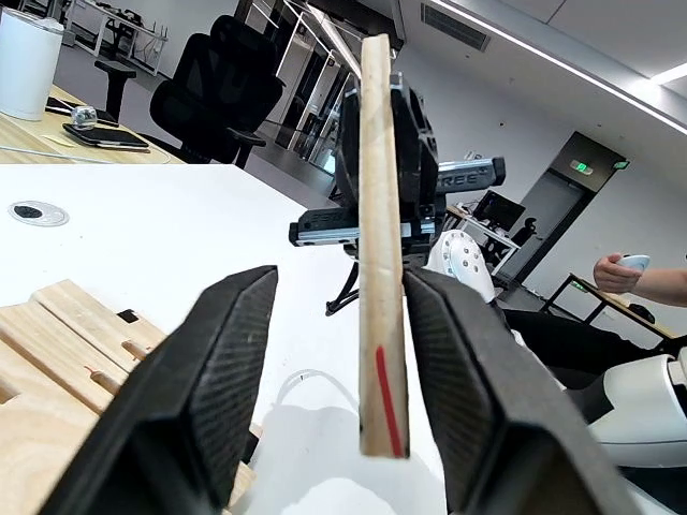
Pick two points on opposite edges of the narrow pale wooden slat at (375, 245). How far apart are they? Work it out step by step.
Actual size ≈ 1.2 cm
Opposite edges: (360, 246), (399, 245)
Size in the image = √((399 - 360)² + (246 - 245)²) = 39 px
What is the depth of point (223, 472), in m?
0.07
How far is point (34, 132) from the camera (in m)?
0.57
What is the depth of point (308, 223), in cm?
18.9
